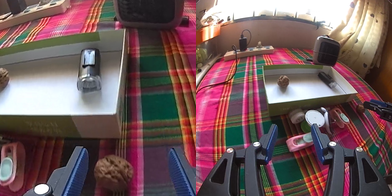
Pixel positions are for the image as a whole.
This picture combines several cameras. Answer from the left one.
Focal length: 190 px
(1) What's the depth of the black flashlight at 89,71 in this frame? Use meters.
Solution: roughly 0.211 m
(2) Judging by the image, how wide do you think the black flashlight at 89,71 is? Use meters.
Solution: roughly 0.025 m
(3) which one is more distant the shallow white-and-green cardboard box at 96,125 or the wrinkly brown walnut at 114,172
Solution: the shallow white-and-green cardboard box
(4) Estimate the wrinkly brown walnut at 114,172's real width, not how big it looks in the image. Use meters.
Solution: roughly 0.028 m
